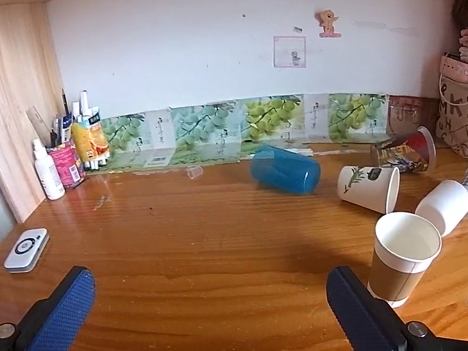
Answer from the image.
The breadth of the blue cup located at 294,172 is about sixty-one millimetres.
Given the blue cup located at 294,172 and the plain white cup located at 446,204, the farther one from the lens is the blue cup.
Lengthwise, the blue cup located at 294,172 comes in at around one hundred twelve millimetres.
Relative to the camera, the brown-banded paper cup located at 407,242 sits at a depth of two hundred forty-six millimetres.
